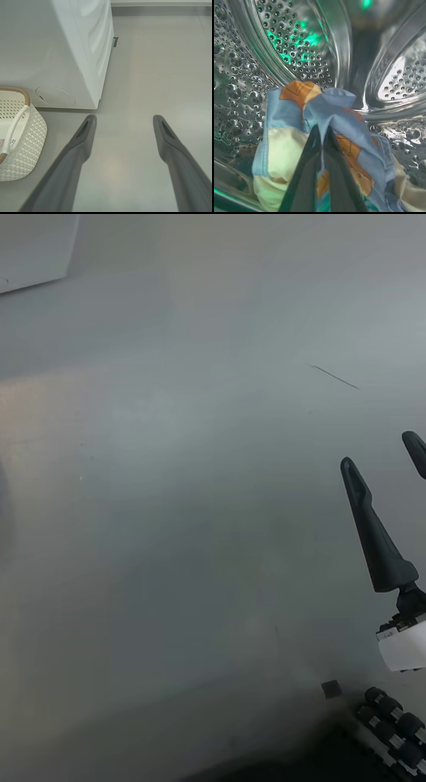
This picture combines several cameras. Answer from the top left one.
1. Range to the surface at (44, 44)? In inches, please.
10.3 inches
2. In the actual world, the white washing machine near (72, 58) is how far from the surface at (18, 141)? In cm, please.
20.1 centimeters
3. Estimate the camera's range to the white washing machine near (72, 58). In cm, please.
28.1 centimeters
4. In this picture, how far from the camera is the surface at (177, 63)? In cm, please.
54.0 centimeters
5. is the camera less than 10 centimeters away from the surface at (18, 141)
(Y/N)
N
